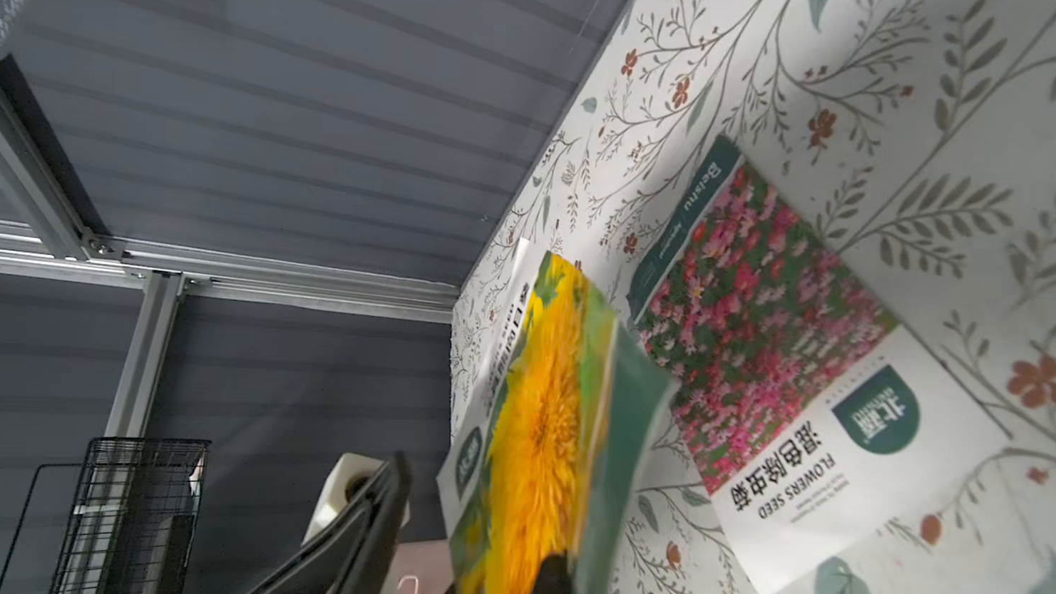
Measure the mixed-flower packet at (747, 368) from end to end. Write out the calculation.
Physical size: about 17.5 cm
Opposite edges: (644, 258), (888, 518)
Size in pixels = sqrt((888 - 644)^2 + (518 - 258)^2) = 357 px
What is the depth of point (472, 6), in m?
0.392
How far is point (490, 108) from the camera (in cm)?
48.1
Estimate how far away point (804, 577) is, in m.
0.184
